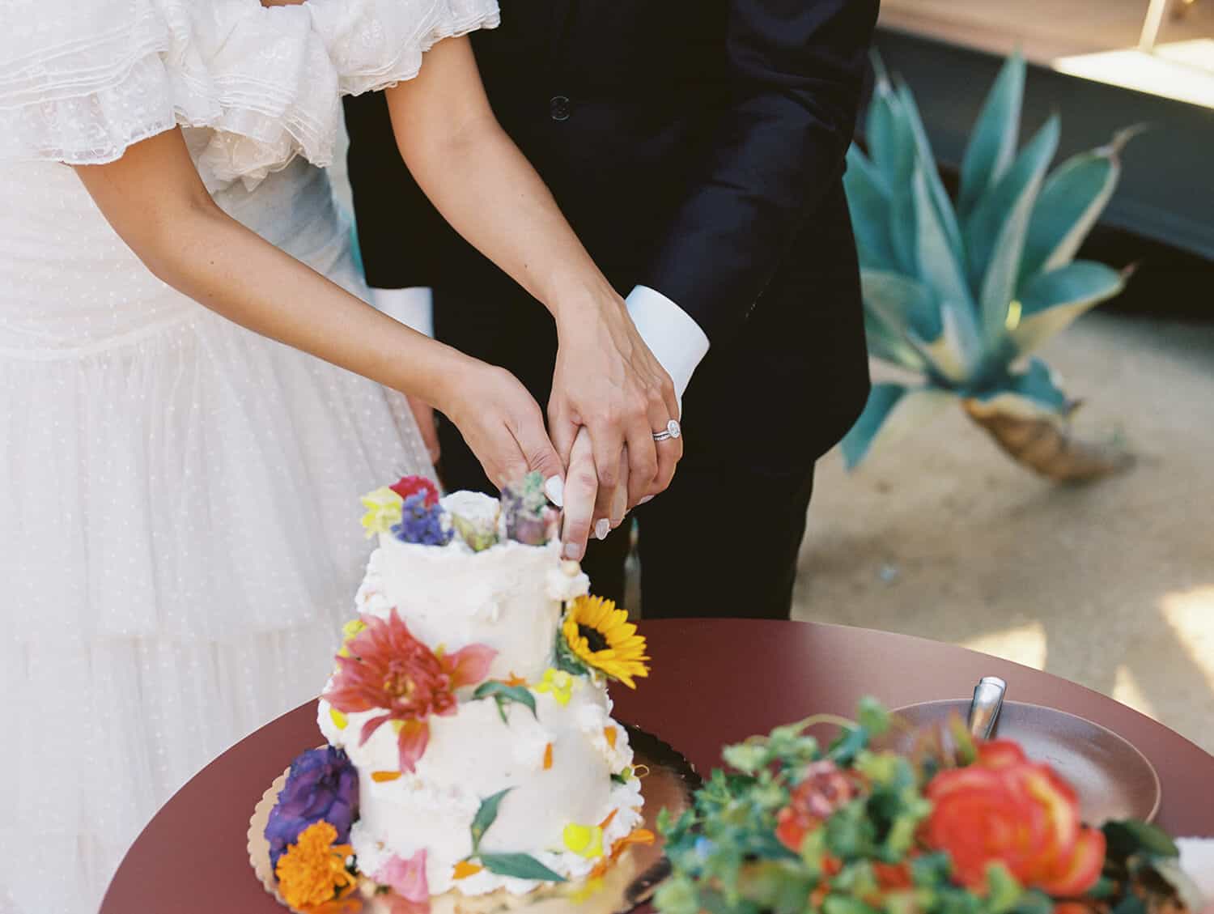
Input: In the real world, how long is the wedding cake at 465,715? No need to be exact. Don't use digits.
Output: twenty-seven centimetres
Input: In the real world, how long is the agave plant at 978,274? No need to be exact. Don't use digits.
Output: fifty-three centimetres
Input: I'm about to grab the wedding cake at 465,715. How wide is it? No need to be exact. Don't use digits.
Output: nineteen centimetres
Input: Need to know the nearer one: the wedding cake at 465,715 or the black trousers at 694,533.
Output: the wedding cake
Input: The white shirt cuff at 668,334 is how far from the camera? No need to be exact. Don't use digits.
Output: one hundred fifty-two centimetres
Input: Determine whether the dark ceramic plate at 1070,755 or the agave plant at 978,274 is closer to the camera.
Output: the dark ceramic plate
